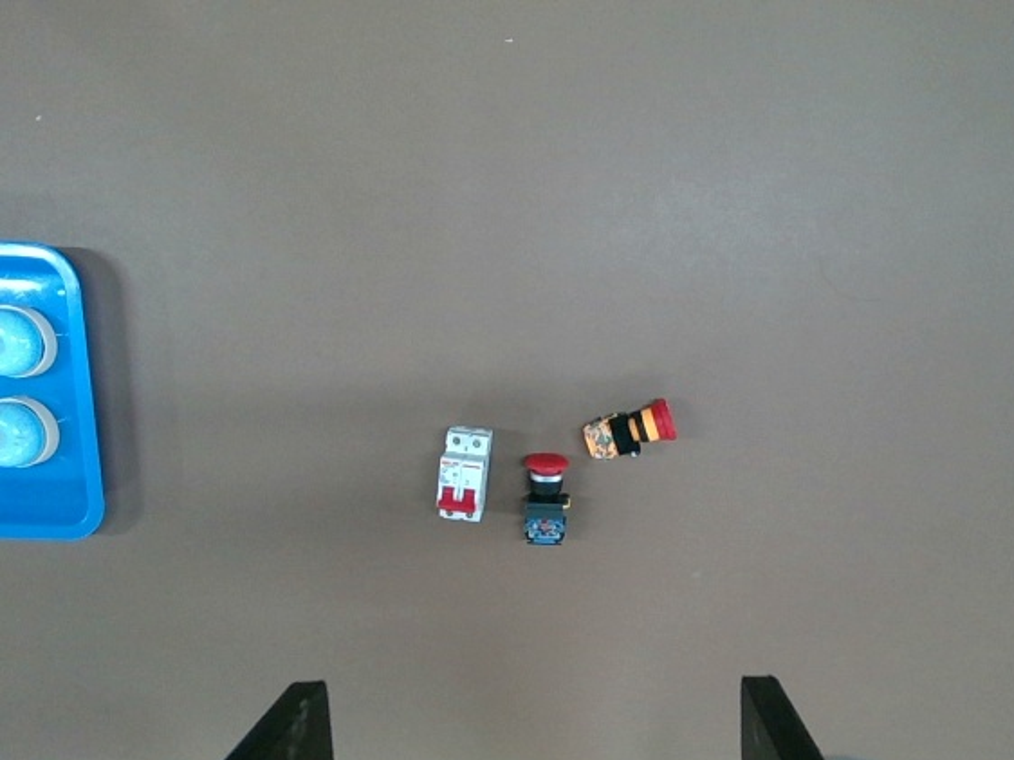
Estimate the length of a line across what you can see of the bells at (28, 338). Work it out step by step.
Actual span ≈ 5.8 cm
Edges: (28, 309), (28, 376)
Apparent span = 376 - 309 = 67 px
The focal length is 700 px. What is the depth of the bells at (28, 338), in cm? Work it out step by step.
Depth = focal length · actual span / apparent span = 700 · 5.8 / 67 = 60.6 cm
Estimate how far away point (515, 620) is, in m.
0.675
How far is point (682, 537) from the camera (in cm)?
65.5
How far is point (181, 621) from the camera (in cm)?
68.2
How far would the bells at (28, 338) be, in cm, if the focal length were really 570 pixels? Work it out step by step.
Depth = focal length · actual span / apparent span = 570 · 5.8 / 67 = 49.3 cm
